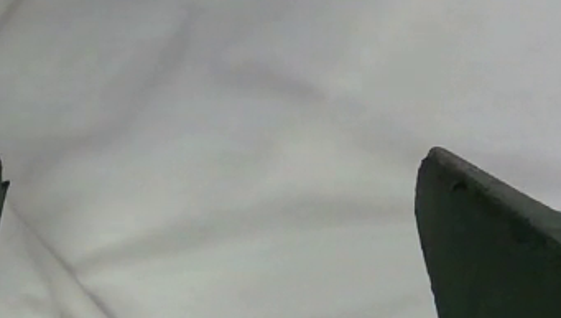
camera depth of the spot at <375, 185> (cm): 26.3
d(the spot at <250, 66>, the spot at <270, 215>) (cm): 5.4
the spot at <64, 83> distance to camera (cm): 20.2
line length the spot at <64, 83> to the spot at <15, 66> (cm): 1.5
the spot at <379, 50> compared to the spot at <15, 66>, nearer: spot at <15, 66>
